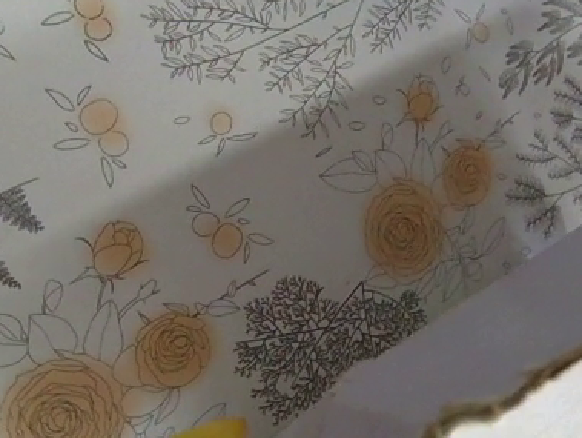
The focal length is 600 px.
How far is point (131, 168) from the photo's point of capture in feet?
0.663

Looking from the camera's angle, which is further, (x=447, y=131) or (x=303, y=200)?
(x=447, y=131)

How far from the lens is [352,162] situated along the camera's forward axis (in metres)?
0.240

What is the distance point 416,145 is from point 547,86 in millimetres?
84

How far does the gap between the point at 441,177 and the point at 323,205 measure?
5.9cm

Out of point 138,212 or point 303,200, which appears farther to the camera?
point 303,200

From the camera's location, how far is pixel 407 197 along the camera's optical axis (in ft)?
0.826

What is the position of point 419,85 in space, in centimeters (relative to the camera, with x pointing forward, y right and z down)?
(25.6, 5.5, -5.7)

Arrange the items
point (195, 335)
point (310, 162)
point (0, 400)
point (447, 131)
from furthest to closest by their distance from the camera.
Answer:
point (447, 131)
point (310, 162)
point (195, 335)
point (0, 400)

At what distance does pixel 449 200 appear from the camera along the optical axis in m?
0.261

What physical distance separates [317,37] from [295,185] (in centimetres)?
5.9

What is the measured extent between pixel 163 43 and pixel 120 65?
0.017 m

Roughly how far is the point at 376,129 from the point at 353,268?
5.7 centimetres

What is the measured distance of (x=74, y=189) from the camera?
194mm

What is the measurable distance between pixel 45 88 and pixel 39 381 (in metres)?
0.094

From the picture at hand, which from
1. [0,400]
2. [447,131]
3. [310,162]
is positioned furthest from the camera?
[447,131]

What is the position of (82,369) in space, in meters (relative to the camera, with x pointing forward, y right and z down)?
(0.193, -0.069, 0.049)

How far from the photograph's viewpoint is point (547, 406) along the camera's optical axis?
0.273 m

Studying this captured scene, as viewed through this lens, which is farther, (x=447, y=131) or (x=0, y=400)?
(x=447, y=131)

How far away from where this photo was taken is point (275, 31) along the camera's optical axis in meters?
0.227

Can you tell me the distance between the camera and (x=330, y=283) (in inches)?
9.24

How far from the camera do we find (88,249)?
195 millimetres

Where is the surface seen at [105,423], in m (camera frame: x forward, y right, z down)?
(0.196, -0.062, 0.068)
